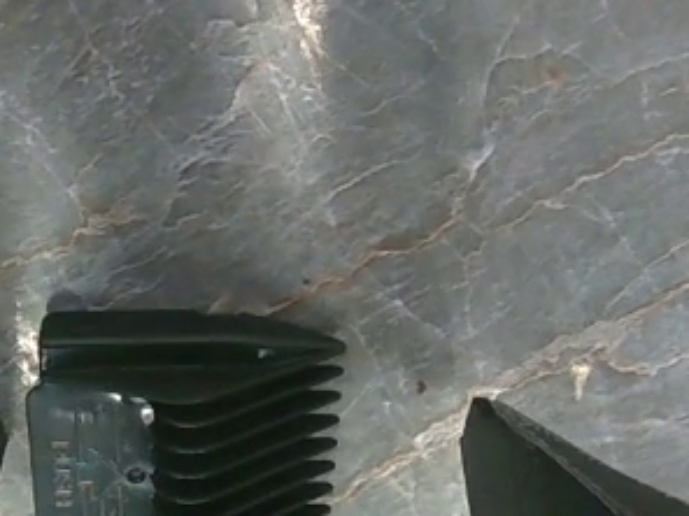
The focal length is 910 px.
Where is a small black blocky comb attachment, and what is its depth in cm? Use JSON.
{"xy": [182, 426], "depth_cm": 13.8}
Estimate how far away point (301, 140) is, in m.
0.137
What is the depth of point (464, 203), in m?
0.144
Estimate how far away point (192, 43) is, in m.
0.129
